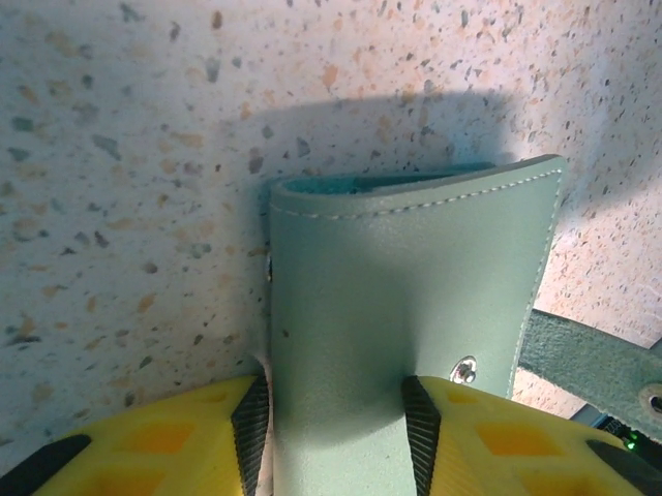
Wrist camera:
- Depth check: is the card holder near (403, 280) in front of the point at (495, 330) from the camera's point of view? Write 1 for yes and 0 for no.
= 1
